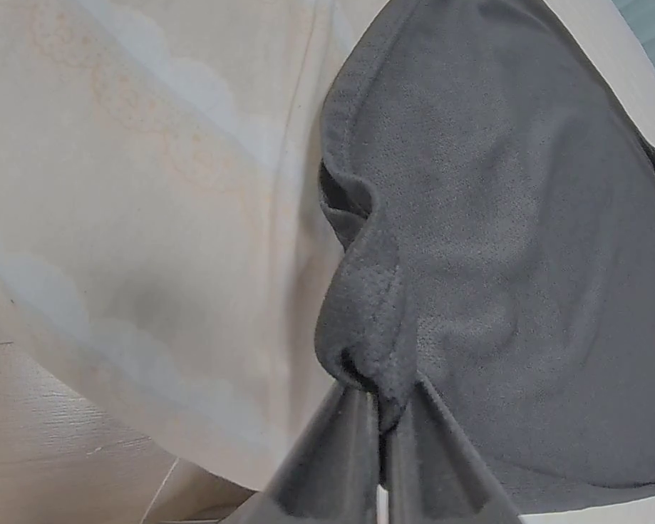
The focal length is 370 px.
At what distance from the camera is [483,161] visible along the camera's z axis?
0.168 metres

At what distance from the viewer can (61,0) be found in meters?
0.086

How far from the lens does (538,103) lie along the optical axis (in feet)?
0.714

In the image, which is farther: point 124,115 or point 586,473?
point 586,473

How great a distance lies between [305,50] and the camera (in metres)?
0.130

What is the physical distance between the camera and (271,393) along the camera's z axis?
0.111m

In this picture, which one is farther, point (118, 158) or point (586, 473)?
point (586, 473)

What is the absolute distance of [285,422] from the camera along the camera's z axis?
113 millimetres

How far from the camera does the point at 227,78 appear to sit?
0.113m

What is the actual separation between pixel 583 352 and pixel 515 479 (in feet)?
0.283

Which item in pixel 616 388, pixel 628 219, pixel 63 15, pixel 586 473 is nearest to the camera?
pixel 63 15

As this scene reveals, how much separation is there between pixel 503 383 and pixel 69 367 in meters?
0.158

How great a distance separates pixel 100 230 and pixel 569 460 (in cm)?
22.7

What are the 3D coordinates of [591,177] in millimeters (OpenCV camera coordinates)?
(205, -59, 237)

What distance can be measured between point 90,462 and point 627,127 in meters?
0.776

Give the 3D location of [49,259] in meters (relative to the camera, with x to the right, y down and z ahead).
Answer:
(-0.073, 0.002, 0.088)

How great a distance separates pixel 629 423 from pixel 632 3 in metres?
1.722

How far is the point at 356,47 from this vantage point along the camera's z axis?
0.472 feet

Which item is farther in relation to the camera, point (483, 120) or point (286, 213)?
point (483, 120)

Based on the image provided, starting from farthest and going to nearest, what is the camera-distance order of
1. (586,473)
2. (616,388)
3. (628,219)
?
(628,219), (616,388), (586,473)

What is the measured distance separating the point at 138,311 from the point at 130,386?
2.3cm

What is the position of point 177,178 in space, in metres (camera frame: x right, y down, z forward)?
(-0.044, -0.023, 0.103)

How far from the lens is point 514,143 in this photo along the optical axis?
0.604ft
